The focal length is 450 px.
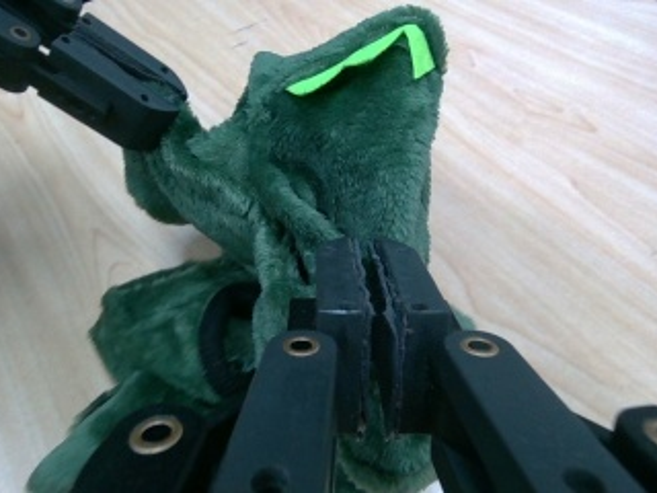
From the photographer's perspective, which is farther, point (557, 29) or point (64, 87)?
point (557, 29)

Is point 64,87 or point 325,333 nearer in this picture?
point 325,333

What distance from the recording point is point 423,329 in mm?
75

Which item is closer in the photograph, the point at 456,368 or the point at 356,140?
the point at 456,368

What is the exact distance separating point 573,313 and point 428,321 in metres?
0.170

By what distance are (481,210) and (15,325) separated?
0.252m

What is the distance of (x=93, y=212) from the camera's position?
0.262m

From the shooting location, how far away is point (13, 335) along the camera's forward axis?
217 millimetres

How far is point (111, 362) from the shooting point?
0.185 m

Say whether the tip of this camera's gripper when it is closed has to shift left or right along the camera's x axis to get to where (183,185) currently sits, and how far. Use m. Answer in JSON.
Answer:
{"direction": "left", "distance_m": 0.059}

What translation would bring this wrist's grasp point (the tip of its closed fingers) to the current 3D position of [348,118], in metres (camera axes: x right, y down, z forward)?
(-0.002, -0.040, 0.004)

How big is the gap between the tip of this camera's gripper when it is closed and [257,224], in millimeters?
36

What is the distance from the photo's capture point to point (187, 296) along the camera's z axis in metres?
0.190

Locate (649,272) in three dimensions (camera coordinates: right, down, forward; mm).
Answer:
(161, 13, 223)

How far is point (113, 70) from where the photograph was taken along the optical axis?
0.141m

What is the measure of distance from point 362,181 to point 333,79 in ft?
0.106

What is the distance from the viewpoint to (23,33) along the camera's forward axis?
0.128m

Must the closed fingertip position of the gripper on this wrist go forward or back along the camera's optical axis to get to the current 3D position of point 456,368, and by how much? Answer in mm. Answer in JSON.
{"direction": "back", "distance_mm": 48}

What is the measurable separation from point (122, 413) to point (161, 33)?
0.345 m

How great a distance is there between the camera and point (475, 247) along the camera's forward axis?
23.6 cm

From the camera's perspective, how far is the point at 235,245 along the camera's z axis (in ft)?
0.522

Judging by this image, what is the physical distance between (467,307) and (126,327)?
154mm

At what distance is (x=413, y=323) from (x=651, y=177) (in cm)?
26.1

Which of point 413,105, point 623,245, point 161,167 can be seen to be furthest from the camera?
point 623,245

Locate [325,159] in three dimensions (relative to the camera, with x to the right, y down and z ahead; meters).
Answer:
(-0.001, -0.023, 0.119)

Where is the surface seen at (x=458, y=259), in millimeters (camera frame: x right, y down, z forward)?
(68, 7, 232)

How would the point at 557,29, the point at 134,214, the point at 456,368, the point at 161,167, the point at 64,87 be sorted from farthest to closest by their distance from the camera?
1. the point at 557,29
2. the point at 134,214
3. the point at 161,167
4. the point at 64,87
5. the point at 456,368
